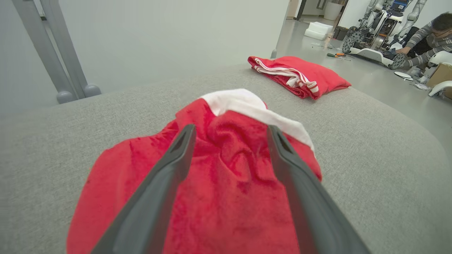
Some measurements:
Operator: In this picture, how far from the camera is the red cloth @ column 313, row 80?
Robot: Roughly 35.0 centimeters from the viewpoint.
